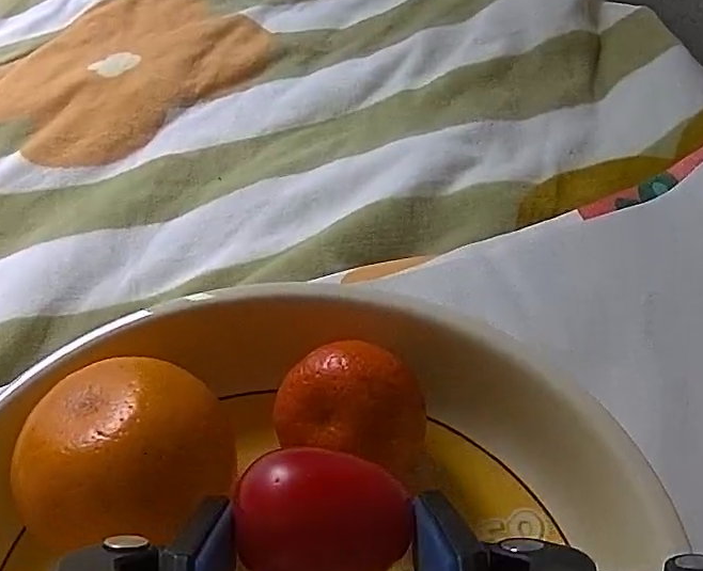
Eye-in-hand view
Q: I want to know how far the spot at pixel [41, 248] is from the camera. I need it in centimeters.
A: 55.5 centimeters
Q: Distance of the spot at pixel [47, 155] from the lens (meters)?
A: 0.626 meters
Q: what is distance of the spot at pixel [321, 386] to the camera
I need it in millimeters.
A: 199 millimeters
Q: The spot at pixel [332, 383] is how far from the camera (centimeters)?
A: 19.8 centimeters
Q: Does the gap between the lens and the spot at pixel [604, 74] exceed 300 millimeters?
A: yep
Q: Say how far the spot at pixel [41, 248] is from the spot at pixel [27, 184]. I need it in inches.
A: 3.2 inches
